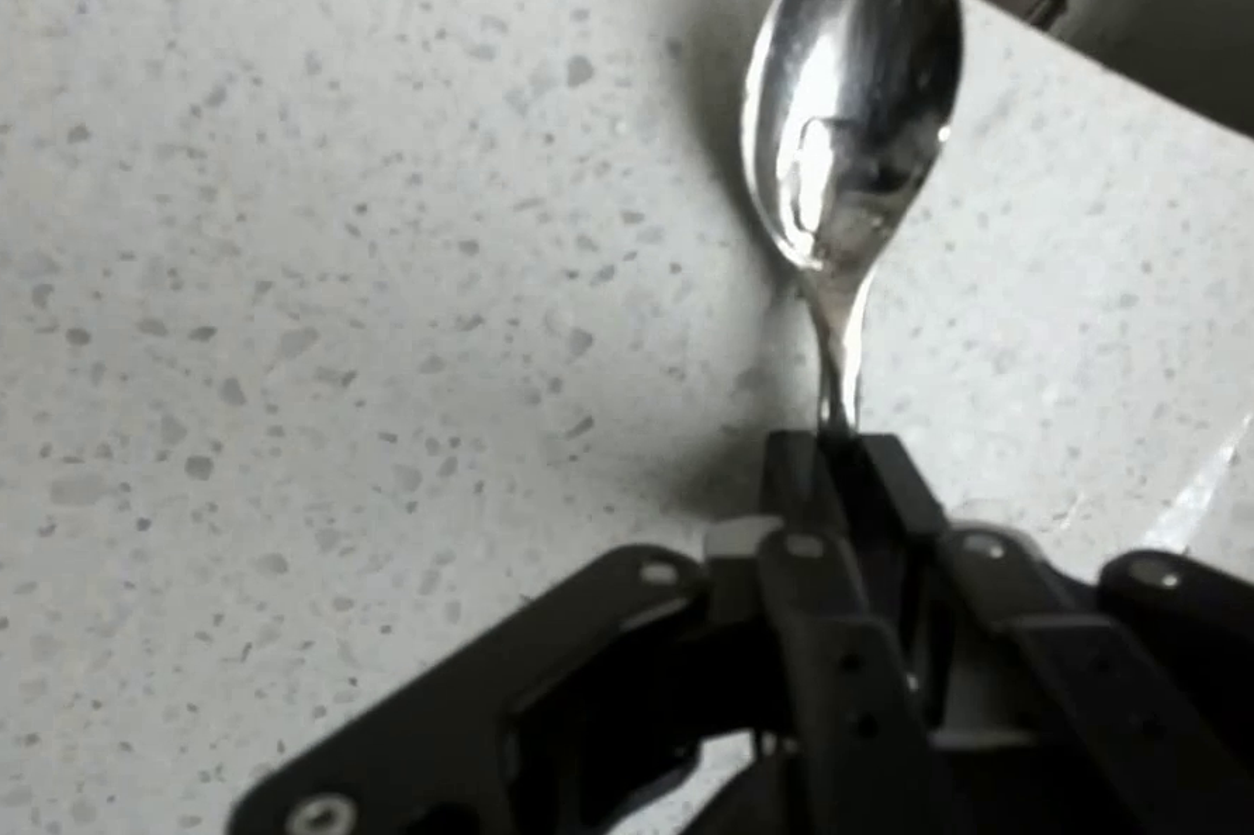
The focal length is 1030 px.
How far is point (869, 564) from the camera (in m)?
0.148
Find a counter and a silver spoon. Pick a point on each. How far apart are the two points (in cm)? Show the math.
Counter: pixel (160, 302), depth: about 14.5 cm
Silver spoon: pixel (855, 90), depth: about 15.2 cm
Gap across the image: about 10.4 cm
Depth gap = 15.2 - 14.5 = 0.7 cm
Straight-line distance = sqrt(gap across the image^2 + depth gap^2) = sqrt(10.4^2 + 0.7^2) = 10.4 cm
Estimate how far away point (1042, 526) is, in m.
0.185
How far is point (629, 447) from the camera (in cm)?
16.5
